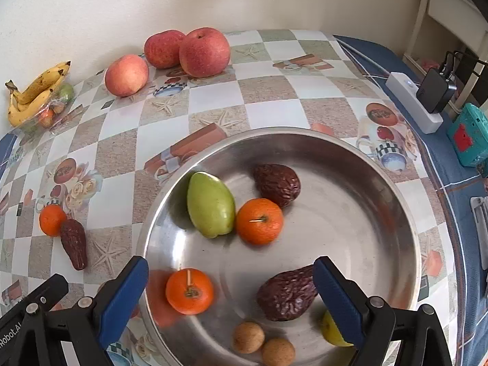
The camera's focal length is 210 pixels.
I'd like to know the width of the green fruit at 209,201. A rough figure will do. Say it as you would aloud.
Thirty-six millimetres
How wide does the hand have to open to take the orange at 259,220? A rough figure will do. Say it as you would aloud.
Thirty-four millimetres
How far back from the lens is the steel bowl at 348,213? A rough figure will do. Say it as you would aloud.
One hundred sixty-nine millimetres
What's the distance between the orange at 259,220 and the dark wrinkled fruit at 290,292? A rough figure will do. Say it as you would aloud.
Fifty-six millimetres
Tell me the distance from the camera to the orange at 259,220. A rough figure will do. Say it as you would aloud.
One hundred forty-nine millimetres
